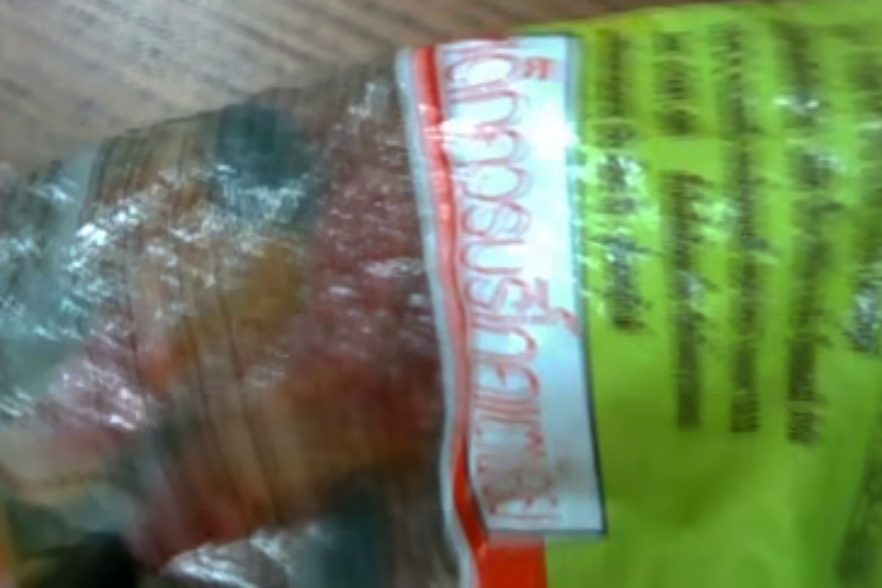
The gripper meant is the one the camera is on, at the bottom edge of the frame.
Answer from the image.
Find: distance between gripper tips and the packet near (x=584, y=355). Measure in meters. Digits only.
0.039

